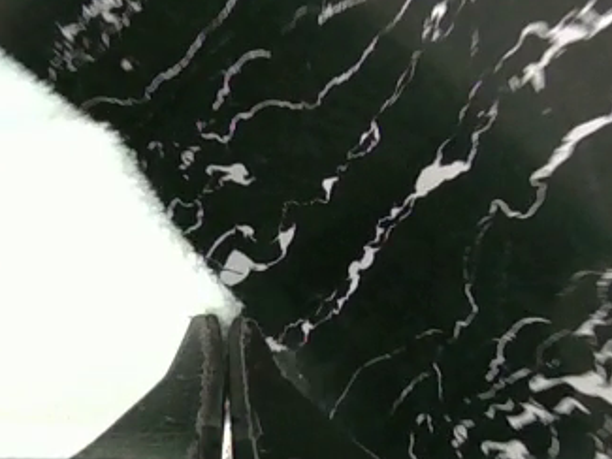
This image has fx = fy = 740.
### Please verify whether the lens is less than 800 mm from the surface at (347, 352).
yes

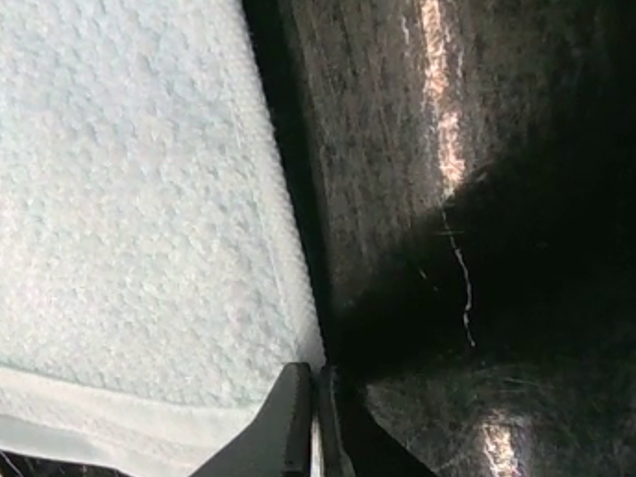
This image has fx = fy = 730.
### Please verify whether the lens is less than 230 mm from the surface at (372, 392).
yes

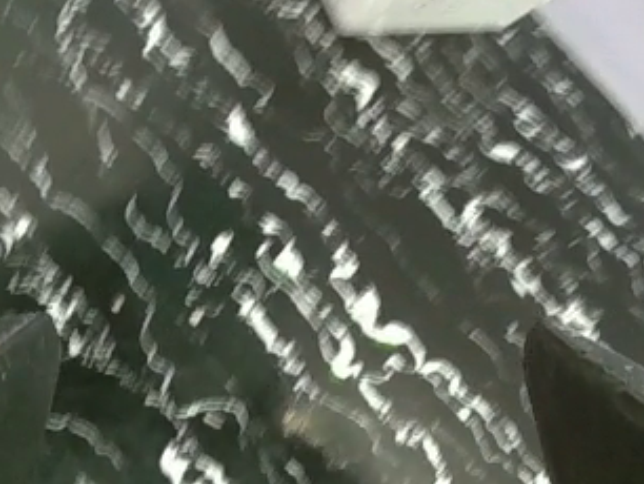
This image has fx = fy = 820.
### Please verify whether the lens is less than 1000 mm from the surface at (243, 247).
yes

